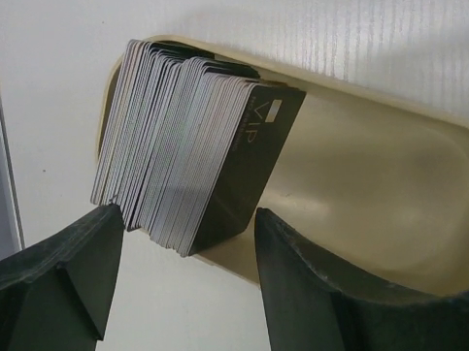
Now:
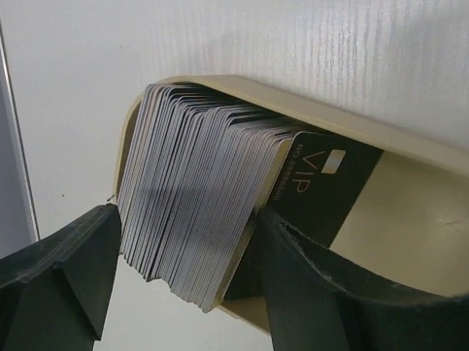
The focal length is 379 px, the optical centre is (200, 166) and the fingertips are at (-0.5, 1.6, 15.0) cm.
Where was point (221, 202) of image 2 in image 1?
[197, 145]
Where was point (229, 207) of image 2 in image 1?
[204, 149]
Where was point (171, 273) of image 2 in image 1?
[150, 222]
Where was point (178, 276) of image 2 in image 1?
[156, 224]
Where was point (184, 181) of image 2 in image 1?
[163, 128]
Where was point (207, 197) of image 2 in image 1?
[184, 142]
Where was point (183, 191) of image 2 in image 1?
[162, 138]
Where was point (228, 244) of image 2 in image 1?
[203, 188]
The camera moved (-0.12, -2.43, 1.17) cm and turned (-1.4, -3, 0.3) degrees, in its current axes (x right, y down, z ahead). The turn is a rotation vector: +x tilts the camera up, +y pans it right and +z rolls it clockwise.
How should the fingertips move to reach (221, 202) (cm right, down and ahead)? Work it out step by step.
Same point in image 1: (197, 145)
Lens distortion: small
With the camera's turn undone = (197, 145) rotated by (1.4, 3, -0.3) degrees = (217, 136)
Disparity in y = 136 - 202 = -66 px
Pixels from centre = 136 - 166 = -30 px
Depth = (focal length * move down - pixels from centre * move ahead) / disparity = (379 * (-2.43) - (-30) * 1.17) / (-66) = (-920.97 - (-35.1)) / (-66) = -885.87 / (-66) = 13.4 cm
Right of the camera = (x - centre x) * depth / focal length = (221 - 200) * 13.4 / 379 = 0.7 cm
Down from the camera = (y - centre y) * depth / focal length = (202 - 166) * 13.4 / 379 = 1.3 cm
From the fingertips = (right, down, depth) - fingertips = (0.7, 1.3, 13.4) - (-0.5, 1.6, 15.0) = (1.2, -0.3, -1.6) cm
Between the fingers? maybe
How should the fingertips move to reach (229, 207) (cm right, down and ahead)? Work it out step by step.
Same point in image 1: (204, 149)
Lens distortion: small
With the camera's turn undone = (204, 149) rotated by (1.4, 3, -0.3) degrees = (224, 140)
Disparity in y = 140 - 207 = -67 px
Pixels from centre = 140 - 166 = -26 px
Depth = (focal length * move down - pixels from centre * move ahead) / disparity = (379 * (-2.43) - (-26) * 1.17) / (-67) = (-920.97 - (-30.42)) / (-67) = -890.55 / (-67) = 13.3 cm
Right of the camera = (x - centre x) * depth / focal length = (229 - 200) * 13.3 / 379 = 1.0 cm
Down from the camera = (y - centre y) * depth / focal length = (207 - 166) * 13.3 / 379 = 1.4 cm
From the fingertips = (right, down, depth) - fingertips = (1.0, 1.4, 13.3) - (-0.5, 1.6, 15.0) = (1.5, -0.2, -1.7) cm
Between the fingers? maybe
